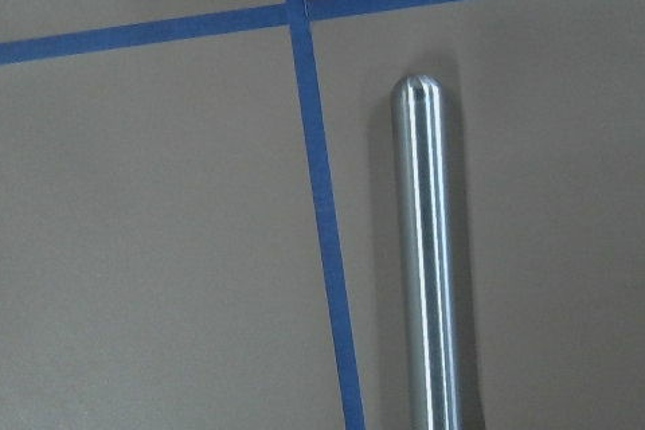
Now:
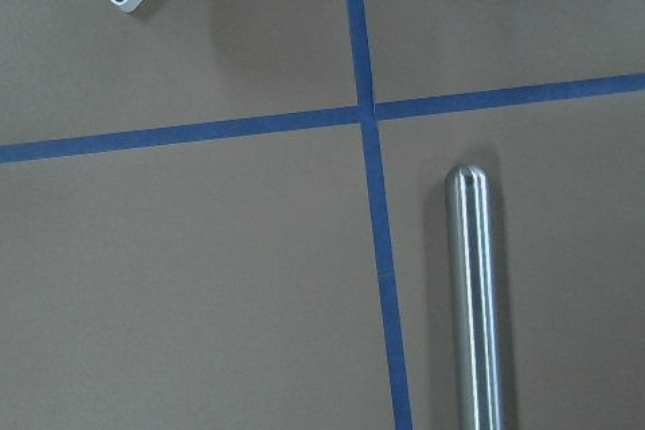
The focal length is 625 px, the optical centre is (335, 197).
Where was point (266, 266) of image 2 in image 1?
[183, 201]
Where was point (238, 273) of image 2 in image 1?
[150, 209]
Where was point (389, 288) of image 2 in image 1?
[328, 223]
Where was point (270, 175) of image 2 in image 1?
[182, 92]
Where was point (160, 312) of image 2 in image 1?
[62, 256]
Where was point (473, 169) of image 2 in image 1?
[425, 81]
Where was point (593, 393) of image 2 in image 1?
[564, 337]
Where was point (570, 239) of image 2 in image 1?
[542, 162]
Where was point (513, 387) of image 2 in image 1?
[473, 332]
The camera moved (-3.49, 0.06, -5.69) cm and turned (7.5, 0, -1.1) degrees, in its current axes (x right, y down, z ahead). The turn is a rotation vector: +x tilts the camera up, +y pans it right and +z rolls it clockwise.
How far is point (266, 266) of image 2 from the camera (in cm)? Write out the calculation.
Same point in image 1: (183, 201)
Lens distortion: small
Without the rotation = (183, 201) rotated by (-7.5, 0, 1.1) degrees = (181, 280)
Disparity in x = 181 - 266 = -85 px
Pixels from centre = 181 - 335 = -154 px
Depth = (focal length * move right - pixels from centre * move ahead) / disparity = (625 * (-3.49) - (-154) * (-5.69)) / (-85) = (-2181.25 - 876.26) / (-85) = -3057.51 / (-85) = 36.0 cm
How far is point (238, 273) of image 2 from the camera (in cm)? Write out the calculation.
Same point in image 1: (150, 209)
Lens distortion: small
Without the rotation = (150, 209) rotated by (-7.5, 0, 1.1) degrees = (147, 288)
Disparity in x = 147 - 238 = -91 px
Pixels from centre = 147 - 335 = -188 px
Depth = (focal length * move right - pixels from centre * move ahead) / disparity = (625 * (-3.49) - (-188) * (-5.69)) / (-91) = (-2181.25 - 1069.72) / (-91) = -3250.97 / (-91) = 35.7 cm
